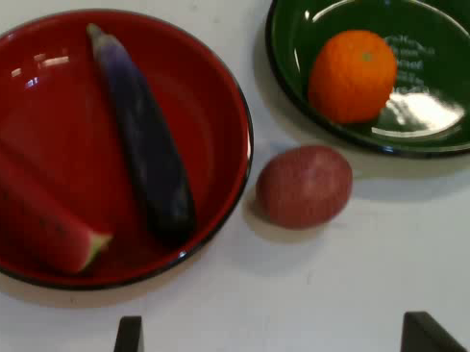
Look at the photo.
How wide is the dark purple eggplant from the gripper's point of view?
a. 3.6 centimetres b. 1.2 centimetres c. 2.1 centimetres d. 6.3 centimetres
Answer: a. 3.6 centimetres
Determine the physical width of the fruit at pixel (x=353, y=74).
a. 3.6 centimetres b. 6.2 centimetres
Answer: b. 6.2 centimetres
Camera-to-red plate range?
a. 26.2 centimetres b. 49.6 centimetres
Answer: b. 49.6 centimetres
